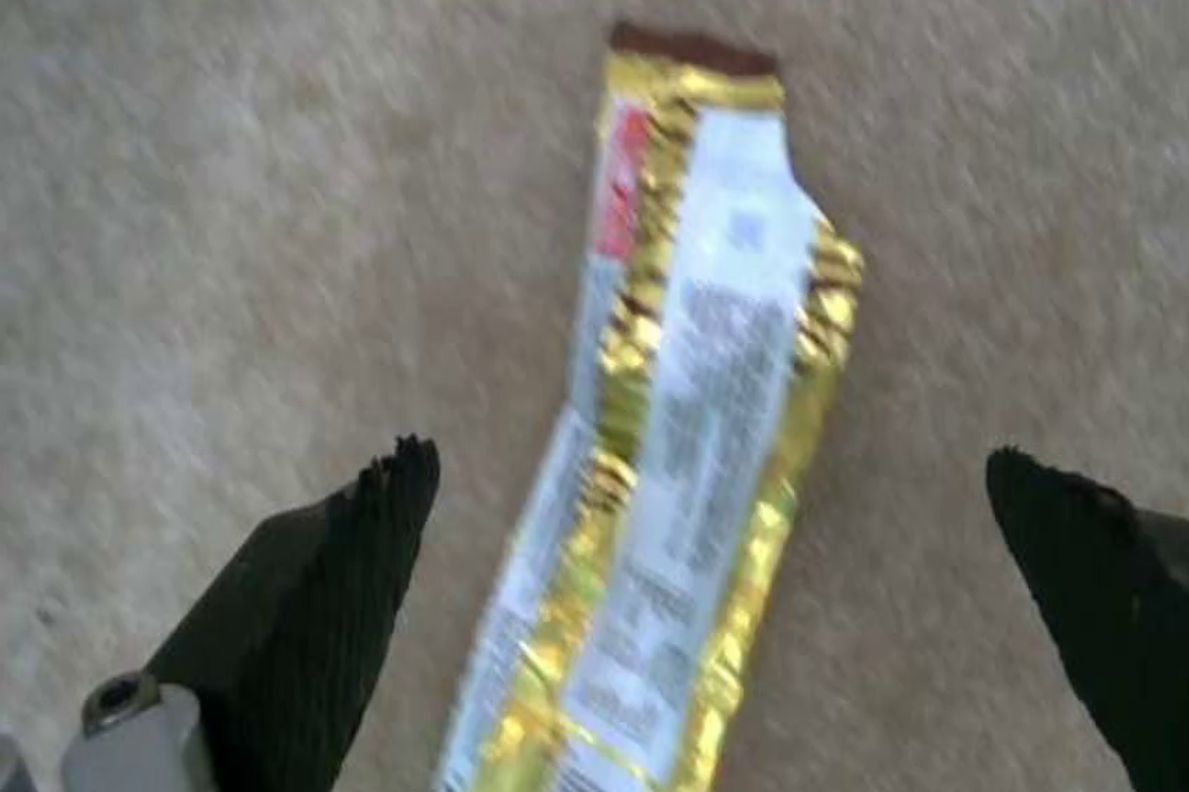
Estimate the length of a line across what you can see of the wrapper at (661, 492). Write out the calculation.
Actual span ≈ 7.4 cm
Edge pixels: (542, 464), (793, 524)
Span in the image = sqrt((793 - 542)^2 + (524 - 464)^2) = 258 px
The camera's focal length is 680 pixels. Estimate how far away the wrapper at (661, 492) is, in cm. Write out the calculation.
Depth = focal length * actual span / span in the image = 680 * 7.4 / 258 = 19.5 cm
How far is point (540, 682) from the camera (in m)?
0.190
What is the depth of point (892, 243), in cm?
20.2
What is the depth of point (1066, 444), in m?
0.197
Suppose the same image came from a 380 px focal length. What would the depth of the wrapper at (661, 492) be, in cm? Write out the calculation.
Depth = focal length * actual span / span in the image = 380 * 7.4 / 258 = 10.9 cm
